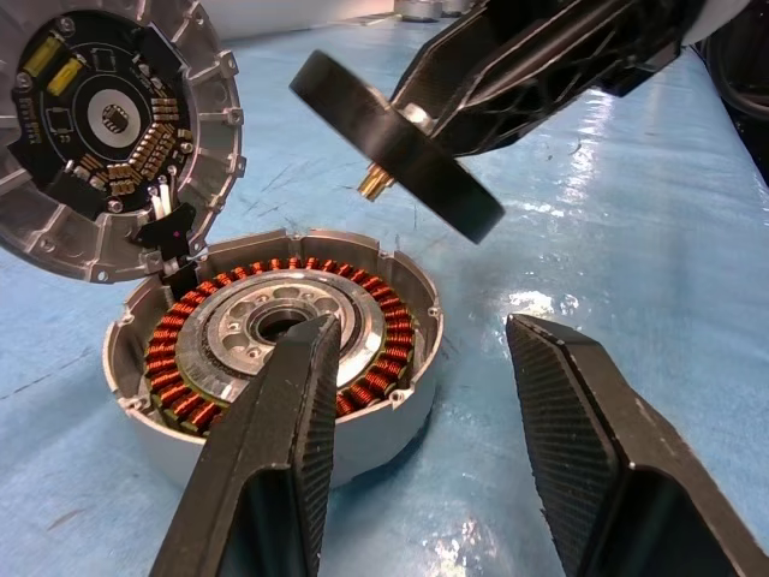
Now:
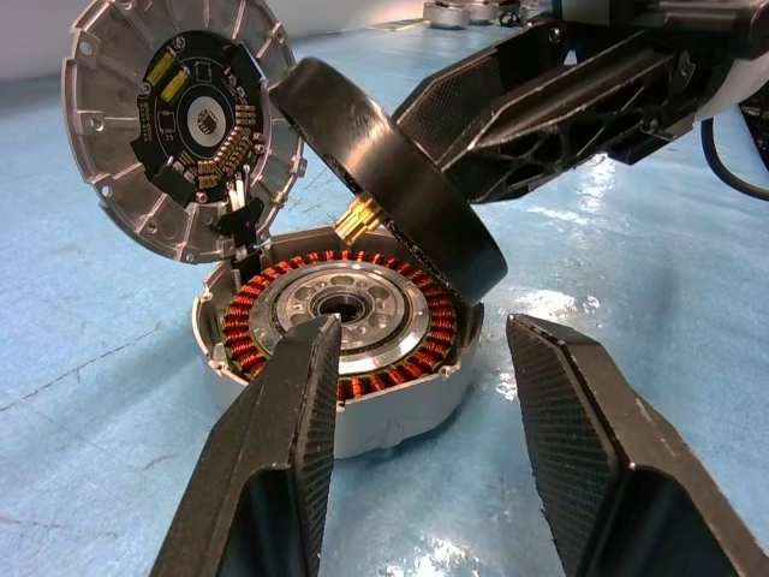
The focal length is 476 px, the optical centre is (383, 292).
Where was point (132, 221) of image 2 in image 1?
[20, 240]
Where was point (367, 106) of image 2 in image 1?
moved
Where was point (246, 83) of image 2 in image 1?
[163, 73]
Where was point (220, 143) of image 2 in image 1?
[135, 143]
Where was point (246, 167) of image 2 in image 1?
[172, 169]
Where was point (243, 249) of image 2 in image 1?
[173, 262]
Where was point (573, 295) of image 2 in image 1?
[550, 294]
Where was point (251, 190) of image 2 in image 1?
[179, 195]
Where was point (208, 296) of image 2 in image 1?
[129, 318]
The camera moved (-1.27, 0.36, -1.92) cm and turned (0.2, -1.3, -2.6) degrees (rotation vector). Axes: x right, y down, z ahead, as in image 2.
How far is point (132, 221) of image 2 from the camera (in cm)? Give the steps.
In image 1: (20, 240)
Lens distortion: small
Without the rotation = (20, 240) rotated by (-0.2, 1.3, 2.6) degrees = (40, 227)
Parallax in x = 40 - 132 = -92 px
Pixels from centre = 40 - 383 = -343 px
Depth = (focal length * move right - pixels from centre * move ahead) / parallax = (476 * (-1.27) - (-343) * (-1.92)) / (-92) = (-604.52 - 658.56) / (-92) = -1263.08 / (-92) = 13.7 cm
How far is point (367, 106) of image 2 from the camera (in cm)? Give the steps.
In image 1: it moved, so can't triangulate
Depth by eye ~ 9.5 cm
